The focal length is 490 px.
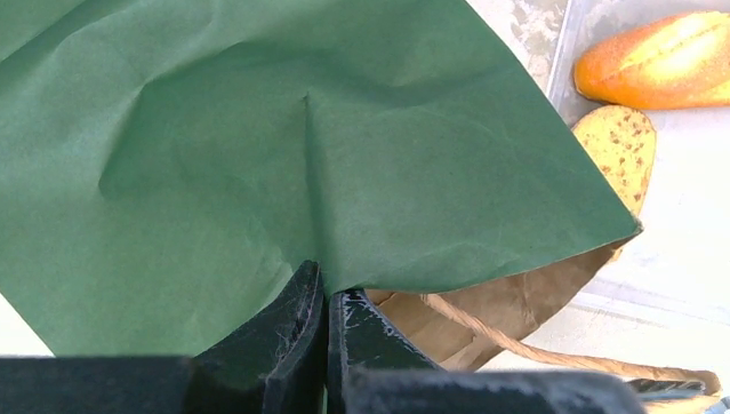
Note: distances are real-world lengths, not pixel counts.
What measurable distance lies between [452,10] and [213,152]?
110 millimetres

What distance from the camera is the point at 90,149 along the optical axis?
8.87 inches

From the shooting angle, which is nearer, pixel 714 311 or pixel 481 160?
pixel 481 160

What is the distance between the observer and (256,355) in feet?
0.26

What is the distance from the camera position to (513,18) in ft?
1.19

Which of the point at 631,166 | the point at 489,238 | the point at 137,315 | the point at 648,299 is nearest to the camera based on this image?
the point at 489,238

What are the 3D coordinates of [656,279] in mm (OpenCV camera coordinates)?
(234, 58, 400)

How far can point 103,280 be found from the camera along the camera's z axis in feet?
0.69

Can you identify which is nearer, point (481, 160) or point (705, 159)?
point (481, 160)

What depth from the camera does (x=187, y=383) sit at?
36 mm

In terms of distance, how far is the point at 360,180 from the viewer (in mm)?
143

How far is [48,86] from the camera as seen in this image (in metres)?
0.23

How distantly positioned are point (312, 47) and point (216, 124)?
0.05m

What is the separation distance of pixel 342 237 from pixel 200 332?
0.09 meters

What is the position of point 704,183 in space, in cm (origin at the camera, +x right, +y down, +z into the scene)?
(27.6, -1.9, 40.2)

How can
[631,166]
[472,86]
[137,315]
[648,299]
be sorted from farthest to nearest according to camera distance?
1. [648,299]
2. [631,166]
3. [137,315]
4. [472,86]

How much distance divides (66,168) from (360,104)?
0.15 meters

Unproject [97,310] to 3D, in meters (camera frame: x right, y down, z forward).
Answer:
(-0.114, 0.044, 0.208)

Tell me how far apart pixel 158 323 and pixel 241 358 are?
0.14 m

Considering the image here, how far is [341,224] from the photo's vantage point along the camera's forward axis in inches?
5.28

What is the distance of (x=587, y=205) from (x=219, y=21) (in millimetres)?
174

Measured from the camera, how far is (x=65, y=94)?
0.23 meters
